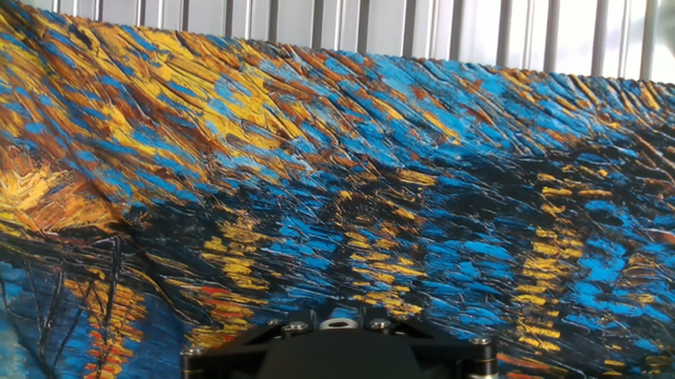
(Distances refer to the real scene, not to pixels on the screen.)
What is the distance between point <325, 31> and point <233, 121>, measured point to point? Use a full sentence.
Point <325, 31> and point <233, 121> are 12cm apart.
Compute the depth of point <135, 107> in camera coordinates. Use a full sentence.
Point <135, 107> lies at roughly 44cm from the camera.
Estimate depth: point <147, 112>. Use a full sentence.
Relative to the camera, point <147, 112> sits at a depth of 44cm.
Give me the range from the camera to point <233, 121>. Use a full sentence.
The estimated depth of point <233, 121> from the camera is 43cm.
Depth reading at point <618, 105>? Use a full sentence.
In this image, the depth of point <618, 105> is roughly 41cm.
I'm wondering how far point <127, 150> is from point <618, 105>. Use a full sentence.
The segment joining point <618, 105> and point <127, 150> has a length of 44cm.
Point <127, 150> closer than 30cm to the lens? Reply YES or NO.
NO
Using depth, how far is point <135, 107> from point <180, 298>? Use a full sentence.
Point <135, 107> and point <180, 298> sit about 18cm from each other.
